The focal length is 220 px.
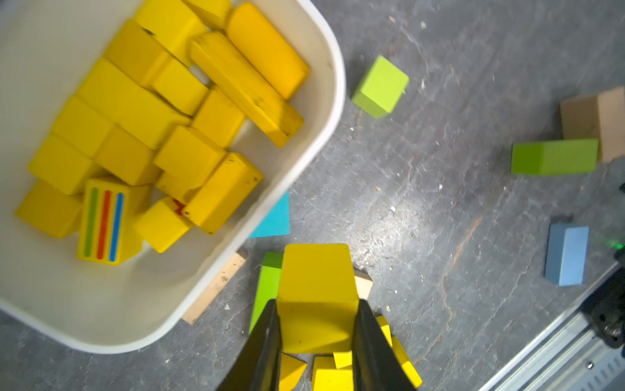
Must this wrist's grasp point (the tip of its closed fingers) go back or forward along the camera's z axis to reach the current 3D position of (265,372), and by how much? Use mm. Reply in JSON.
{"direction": "back", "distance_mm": 32}

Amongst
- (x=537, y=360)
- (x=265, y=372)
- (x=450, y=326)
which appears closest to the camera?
(x=265, y=372)

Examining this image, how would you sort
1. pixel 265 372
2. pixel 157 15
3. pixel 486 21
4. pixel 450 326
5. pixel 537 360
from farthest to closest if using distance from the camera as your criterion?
1. pixel 537 360
2. pixel 450 326
3. pixel 486 21
4. pixel 157 15
5. pixel 265 372

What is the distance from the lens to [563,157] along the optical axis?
7.77 inches

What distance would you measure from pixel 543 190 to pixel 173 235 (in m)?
0.358

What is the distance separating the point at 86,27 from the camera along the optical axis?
0.136 metres

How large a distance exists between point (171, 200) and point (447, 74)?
0.861 ft

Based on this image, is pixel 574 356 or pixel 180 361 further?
pixel 574 356

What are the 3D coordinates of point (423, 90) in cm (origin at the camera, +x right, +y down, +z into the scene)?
(10.1, -8.7, 20.3)

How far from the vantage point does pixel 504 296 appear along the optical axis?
0.243m

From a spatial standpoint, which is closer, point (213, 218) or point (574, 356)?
point (213, 218)

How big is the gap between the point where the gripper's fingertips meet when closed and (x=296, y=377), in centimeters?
18.0

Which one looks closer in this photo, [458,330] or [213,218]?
[213,218]

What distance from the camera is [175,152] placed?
0.145m

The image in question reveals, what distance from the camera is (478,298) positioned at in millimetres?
240

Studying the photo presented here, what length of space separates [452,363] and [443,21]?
332 mm

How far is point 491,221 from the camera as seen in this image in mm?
229

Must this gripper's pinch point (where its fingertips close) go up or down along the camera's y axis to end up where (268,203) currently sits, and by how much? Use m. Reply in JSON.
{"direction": "up", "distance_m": 0.043}

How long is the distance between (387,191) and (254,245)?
0.443ft

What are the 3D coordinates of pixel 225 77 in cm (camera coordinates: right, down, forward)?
(-6.3, -7.4, 15.3)

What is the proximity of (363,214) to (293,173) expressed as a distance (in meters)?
0.102

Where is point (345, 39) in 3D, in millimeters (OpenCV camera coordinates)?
(26, -122, 189)

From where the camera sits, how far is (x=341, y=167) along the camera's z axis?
0.667 feet

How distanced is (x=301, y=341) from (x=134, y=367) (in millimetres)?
228

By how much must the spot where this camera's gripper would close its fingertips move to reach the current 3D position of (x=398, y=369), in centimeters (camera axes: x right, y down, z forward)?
(2.3, -0.4, -3.5)

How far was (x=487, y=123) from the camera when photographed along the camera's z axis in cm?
21.5

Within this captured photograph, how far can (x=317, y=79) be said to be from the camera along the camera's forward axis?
154mm
